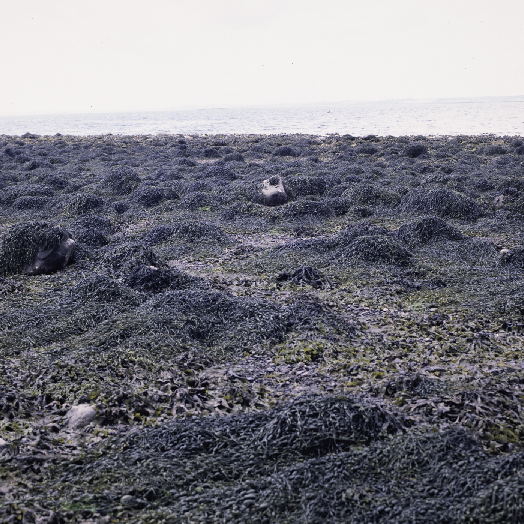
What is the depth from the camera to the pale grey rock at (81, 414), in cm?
394.1
